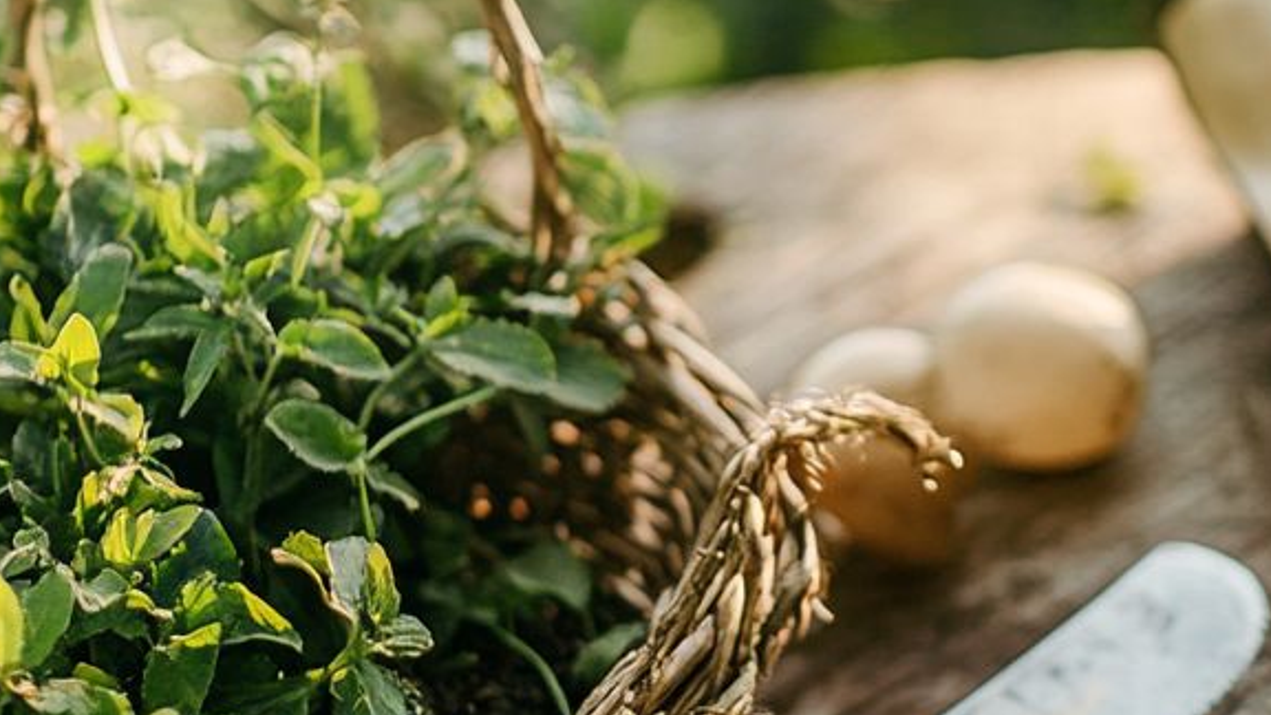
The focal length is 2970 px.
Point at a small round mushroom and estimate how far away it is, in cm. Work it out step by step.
Location: (881, 460)
Edge pixels: (857, 332), (908, 563)
Size in the image = sqrt((908 - 857)^2 + (563 - 332)^2) = 237 px
Physical size ≈ 5.7 cm
Depth = focal length * physical size / size in the image = 2970 * 5.7 / 237 = 71.4 cm
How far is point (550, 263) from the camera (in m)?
0.671
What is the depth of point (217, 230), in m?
0.626
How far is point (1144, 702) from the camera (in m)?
0.665
